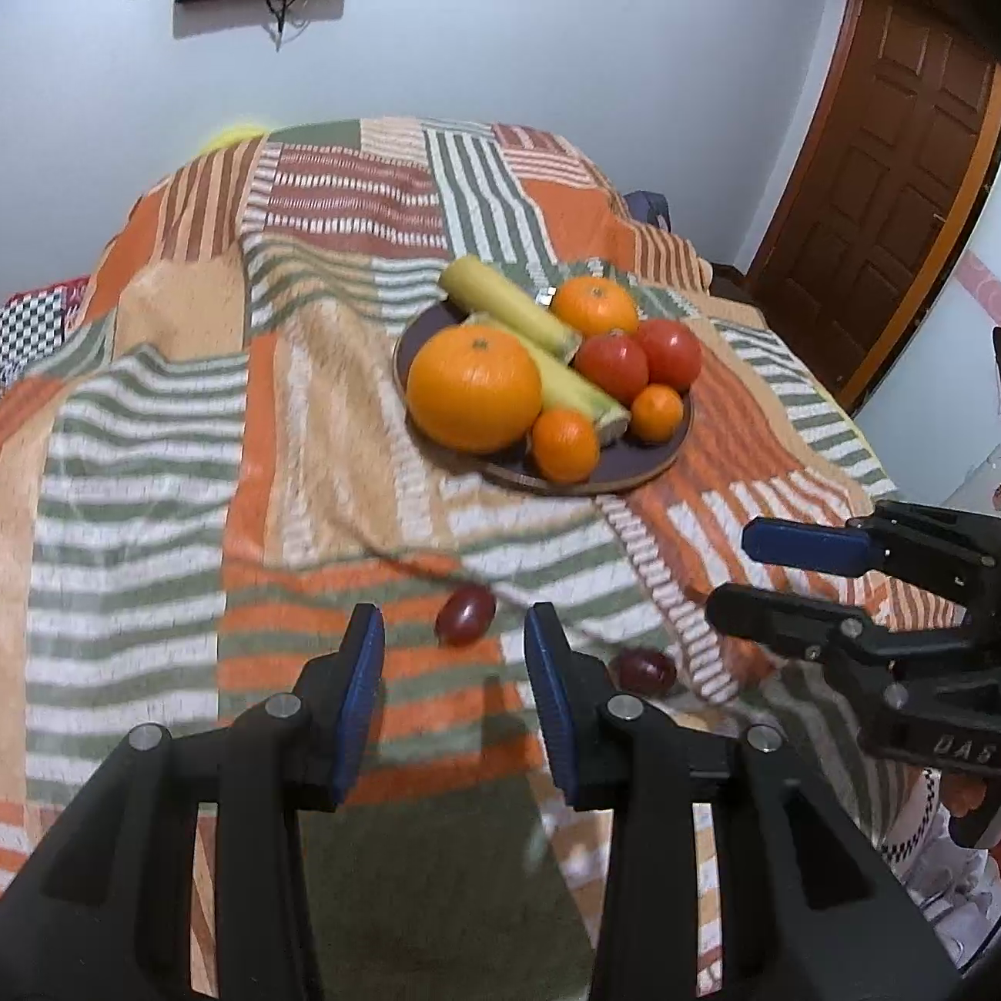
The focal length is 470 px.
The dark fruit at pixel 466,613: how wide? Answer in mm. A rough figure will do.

20mm

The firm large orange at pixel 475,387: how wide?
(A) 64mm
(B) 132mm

A

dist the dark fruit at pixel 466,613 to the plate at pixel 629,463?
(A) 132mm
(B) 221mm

A

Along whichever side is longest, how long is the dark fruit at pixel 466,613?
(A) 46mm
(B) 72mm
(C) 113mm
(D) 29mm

D

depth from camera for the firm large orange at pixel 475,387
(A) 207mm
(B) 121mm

A

